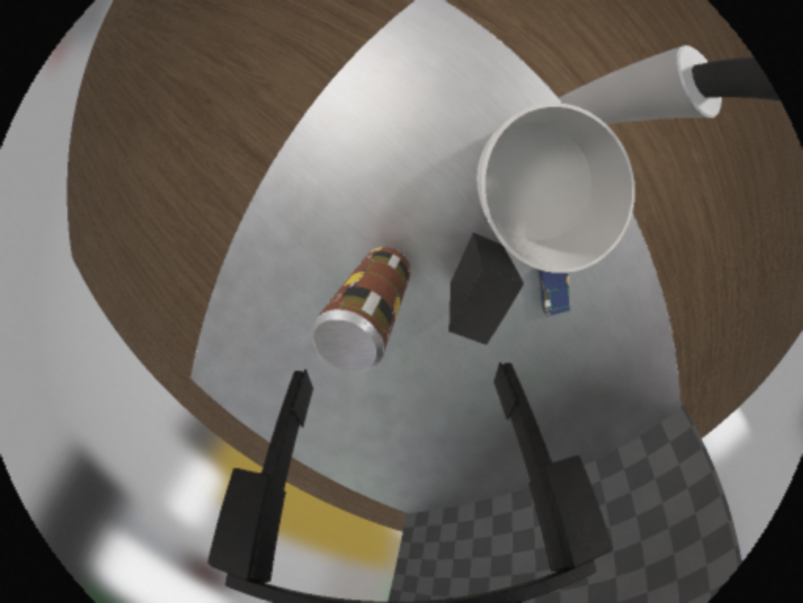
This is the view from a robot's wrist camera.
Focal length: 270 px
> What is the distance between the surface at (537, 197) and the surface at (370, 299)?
7.1 inches
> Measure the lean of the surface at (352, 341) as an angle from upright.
90°
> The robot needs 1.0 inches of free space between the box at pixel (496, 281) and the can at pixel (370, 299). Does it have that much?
yep
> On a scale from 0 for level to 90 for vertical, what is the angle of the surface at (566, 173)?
0°
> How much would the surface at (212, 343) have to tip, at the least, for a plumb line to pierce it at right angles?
0°
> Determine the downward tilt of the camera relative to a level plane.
59°
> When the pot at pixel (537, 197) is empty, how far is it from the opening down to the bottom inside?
2.6 inches
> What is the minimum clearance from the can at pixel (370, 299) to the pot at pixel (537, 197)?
3.6 inches
